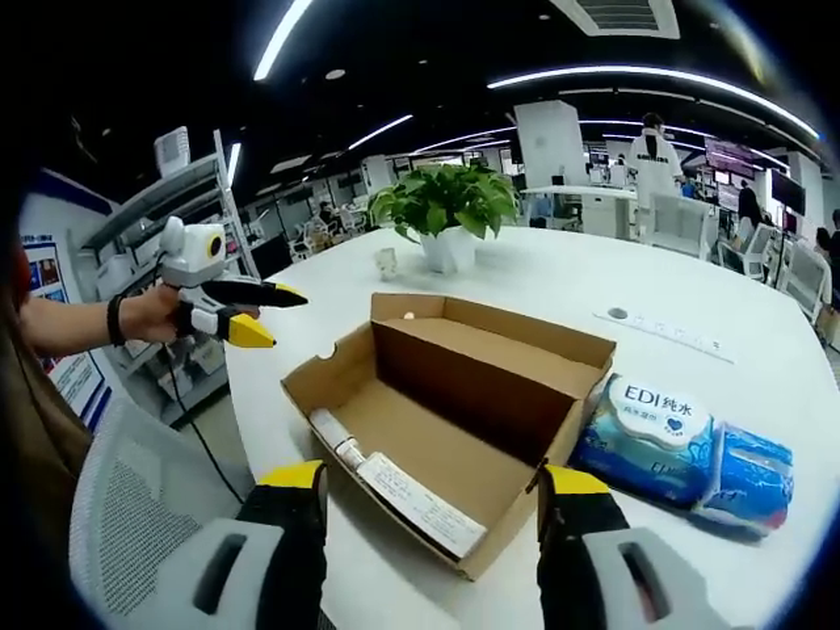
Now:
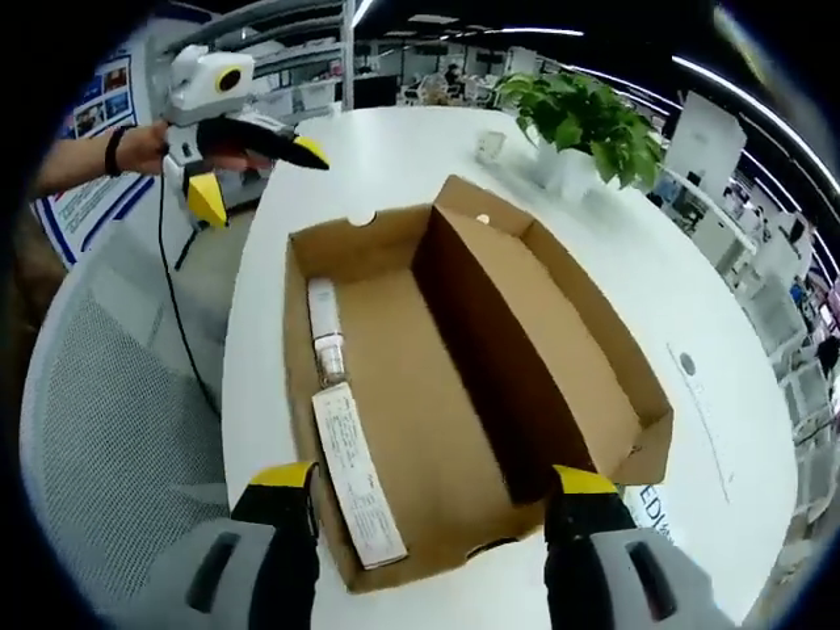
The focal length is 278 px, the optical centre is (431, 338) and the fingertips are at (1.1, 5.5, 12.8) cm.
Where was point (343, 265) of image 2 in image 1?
[329, 393]
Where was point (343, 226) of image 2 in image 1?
[317, 362]
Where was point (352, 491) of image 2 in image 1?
[418, 509]
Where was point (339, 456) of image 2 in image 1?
[396, 494]
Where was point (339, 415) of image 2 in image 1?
[382, 470]
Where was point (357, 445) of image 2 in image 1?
[405, 481]
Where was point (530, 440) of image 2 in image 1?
[525, 432]
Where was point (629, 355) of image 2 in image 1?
[565, 337]
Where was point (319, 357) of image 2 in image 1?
[344, 459]
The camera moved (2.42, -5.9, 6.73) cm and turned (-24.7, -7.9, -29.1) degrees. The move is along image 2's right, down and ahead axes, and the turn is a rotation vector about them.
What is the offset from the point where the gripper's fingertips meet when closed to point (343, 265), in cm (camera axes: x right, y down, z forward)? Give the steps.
In image 1: (329, 393)
Lens distortion: too large to triangulate
Depth by eye: about 28.5 cm
Right of the camera: about -9.6 cm
Down from the camera: about -7.9 cm
From the fingertips = (right, down, depth) - fingertips = (-9.6, -7.9, 28.5) - (1.1, 5.5, 12.8) = (-10.7, -13.4, 15.7) cm
Is that point where the fingertips would close? no
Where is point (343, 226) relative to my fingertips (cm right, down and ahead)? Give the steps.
In image 1: (317, 362)
Lens distortion: small
Without the rotation = (317, 362) rotated by (24.7, 7.9, 29.1) degrees = (384, 191)
Parallax in x = 384 - 343 = 41 px
Pixels from centre = 384 - 431 = -47 px
Depth = (focal length * move right - pixels from centre * move ahead) / parallax = (278 * 2.42 - (-47) * 6.73) / 41 = (672.76 - (-316.31)) / 41 = 989.07 / 41 = 24.1 cm
Right of the camera: about -8.5 cm
Down from the camera: about -10.7 cm
From the fingertips = (right, down, depth) - fingertips = (-8.5, -10.7, 24.1) - (1.1, 5.5, 12.8) = (-9.6, -16.2, 11.3) cm
Is that point where the fingertips would close? no
